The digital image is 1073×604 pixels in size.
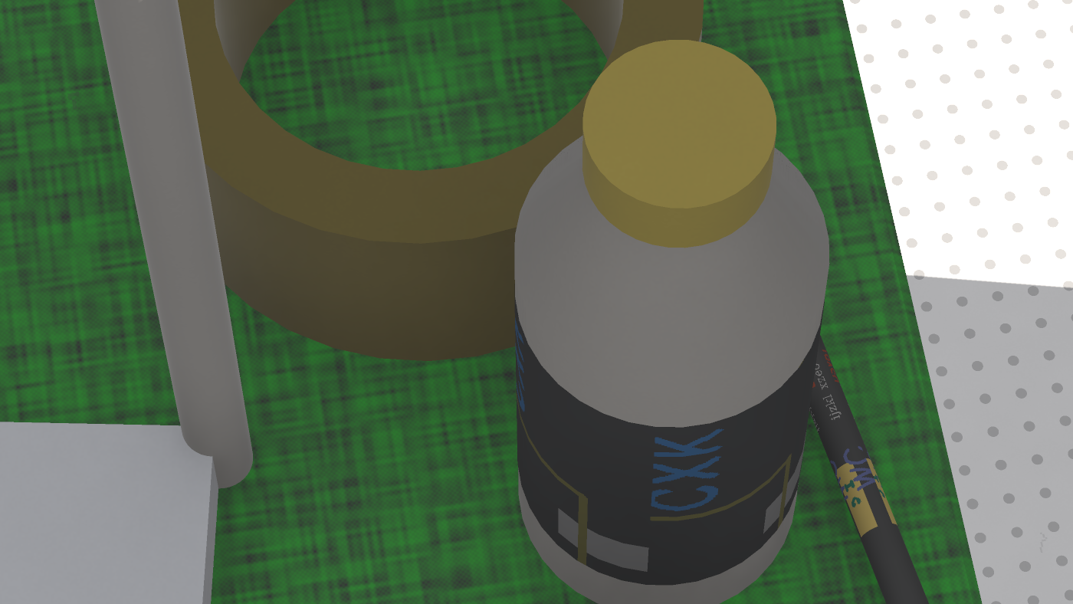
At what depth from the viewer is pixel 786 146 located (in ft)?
2.46

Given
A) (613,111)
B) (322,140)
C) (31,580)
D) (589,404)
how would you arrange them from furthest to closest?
(322,140)
(31,580)
(589,404)
(613,111)

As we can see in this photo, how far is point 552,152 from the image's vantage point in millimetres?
695

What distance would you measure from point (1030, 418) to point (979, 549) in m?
0.06

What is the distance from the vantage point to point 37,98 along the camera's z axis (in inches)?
29.76

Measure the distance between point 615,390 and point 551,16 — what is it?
157 mm

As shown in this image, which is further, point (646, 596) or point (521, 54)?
point (521, 54)

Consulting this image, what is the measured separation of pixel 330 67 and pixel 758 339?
0.17 m

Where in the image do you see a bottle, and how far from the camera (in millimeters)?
(667,333), 613 millimeters

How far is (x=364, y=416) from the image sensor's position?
0.72 m

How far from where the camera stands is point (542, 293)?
24.54 inches

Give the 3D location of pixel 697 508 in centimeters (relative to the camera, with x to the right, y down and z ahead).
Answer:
(2.8, 3.6, 66.3)

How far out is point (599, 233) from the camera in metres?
0.61

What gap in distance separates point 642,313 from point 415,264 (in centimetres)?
9.2

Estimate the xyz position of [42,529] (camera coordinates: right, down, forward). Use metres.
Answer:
(-0.090, 0.041, 0.699)

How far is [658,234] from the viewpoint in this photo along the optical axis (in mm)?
596

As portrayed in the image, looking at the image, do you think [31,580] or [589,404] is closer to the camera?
[589,404]

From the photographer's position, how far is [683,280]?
0.61 metres
